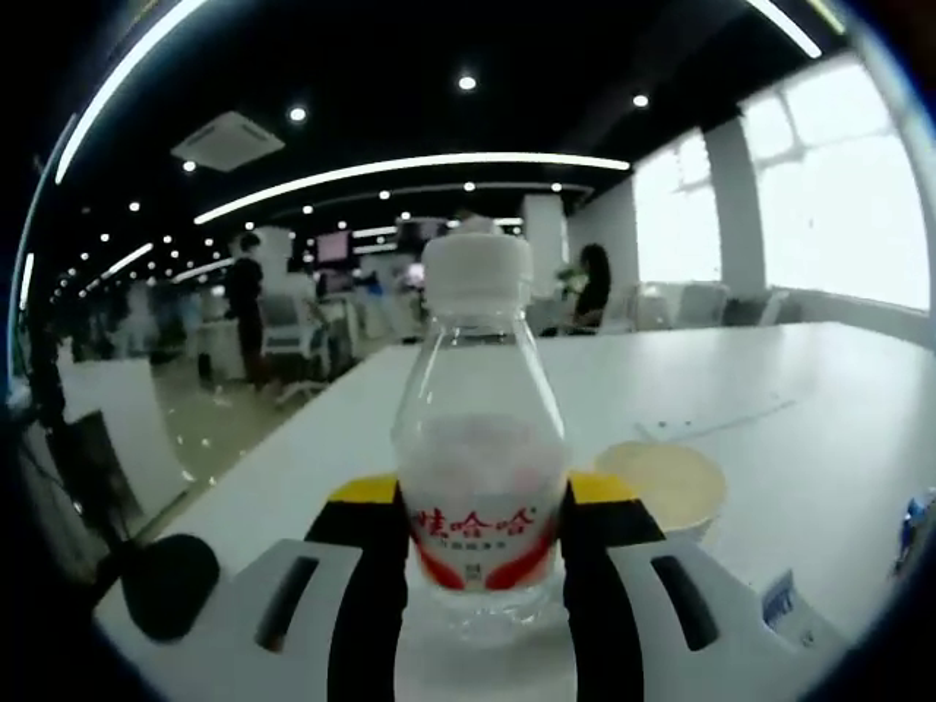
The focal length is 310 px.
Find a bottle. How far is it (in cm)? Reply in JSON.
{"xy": [478, 435], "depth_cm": 7.6}
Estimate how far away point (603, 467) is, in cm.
13.7
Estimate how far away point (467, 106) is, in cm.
254.3
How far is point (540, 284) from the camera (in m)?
5.251
